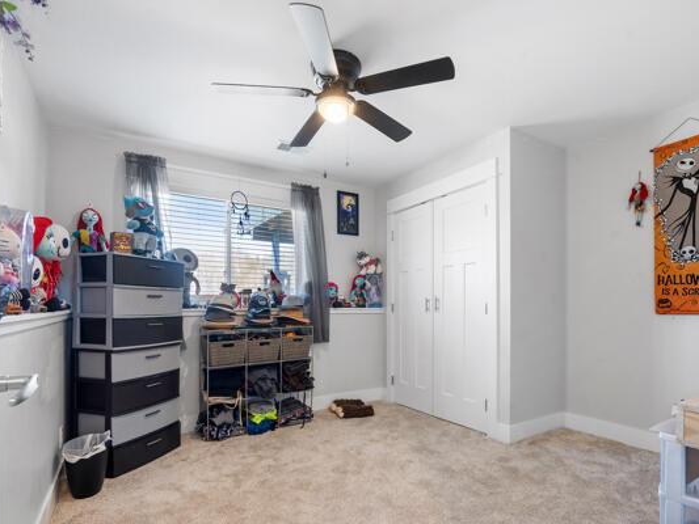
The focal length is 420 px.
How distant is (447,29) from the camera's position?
199 cm

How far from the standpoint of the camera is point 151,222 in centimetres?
308

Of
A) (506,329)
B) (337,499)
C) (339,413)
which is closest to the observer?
(337,499)

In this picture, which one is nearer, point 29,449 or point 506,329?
point 29,449

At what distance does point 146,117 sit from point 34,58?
0.74 metres

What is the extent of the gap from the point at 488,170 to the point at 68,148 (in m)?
3.18

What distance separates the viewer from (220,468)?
265 centimetres

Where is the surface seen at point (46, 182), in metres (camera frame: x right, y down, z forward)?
(-2.16, -0.57, 3.05)

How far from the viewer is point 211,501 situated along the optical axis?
2.24 m

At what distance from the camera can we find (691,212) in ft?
8.78

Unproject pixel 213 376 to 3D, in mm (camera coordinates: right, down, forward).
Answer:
(-1107, 934, 3434)

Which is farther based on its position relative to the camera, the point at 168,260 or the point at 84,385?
the point at 168,260

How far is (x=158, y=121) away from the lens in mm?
3017

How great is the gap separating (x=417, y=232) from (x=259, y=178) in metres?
1.60

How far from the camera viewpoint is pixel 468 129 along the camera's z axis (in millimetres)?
3142

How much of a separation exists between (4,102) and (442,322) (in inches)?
128

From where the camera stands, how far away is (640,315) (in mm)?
2949

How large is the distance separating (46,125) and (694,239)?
449cm

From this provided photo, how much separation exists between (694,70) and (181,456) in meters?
3.93

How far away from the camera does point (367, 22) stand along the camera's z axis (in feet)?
6.34

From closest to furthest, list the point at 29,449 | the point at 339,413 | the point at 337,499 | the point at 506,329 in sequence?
the point at 29,449 → the point at 337,499 → the point at 506,329 → the point at 339,413

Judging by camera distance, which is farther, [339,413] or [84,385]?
[339,413]

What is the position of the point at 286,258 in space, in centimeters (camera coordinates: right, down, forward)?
(-62, -3, 414)
